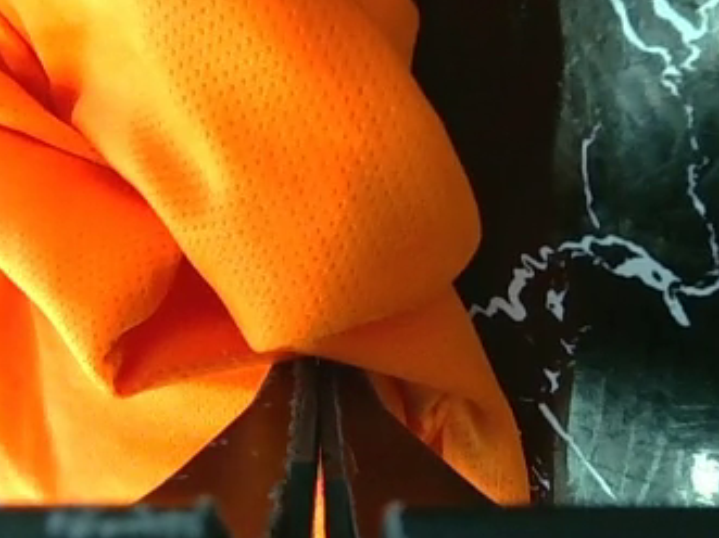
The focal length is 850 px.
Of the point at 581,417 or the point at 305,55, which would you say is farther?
the point at 581,417

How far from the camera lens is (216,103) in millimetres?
96

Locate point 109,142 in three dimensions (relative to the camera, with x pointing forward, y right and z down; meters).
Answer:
(0.106, -0.032, -0.016)

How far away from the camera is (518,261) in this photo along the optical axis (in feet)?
0.381

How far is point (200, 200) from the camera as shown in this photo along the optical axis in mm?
101

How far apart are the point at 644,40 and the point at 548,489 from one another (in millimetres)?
76

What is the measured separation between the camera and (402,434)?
3.89 inches

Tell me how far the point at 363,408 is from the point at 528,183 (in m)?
0.035

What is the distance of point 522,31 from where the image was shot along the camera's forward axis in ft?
0.320

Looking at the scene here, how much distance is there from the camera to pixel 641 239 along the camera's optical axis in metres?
0.100

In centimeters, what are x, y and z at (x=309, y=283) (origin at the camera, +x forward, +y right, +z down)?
(10.1, -0.6, 0.2)

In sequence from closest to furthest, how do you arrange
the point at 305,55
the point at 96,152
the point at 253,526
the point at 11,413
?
1. the point at 253,526
2. the point at 305,55
3. the point at 96,152
4. the point at 11,413

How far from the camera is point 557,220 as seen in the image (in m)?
0.108

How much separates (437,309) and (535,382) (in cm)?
2.2

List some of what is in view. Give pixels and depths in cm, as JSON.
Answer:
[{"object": "fabric", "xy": [170, 83], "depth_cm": 9.6}]

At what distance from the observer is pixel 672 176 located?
0.093m

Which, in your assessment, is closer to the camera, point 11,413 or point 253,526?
point 253,526
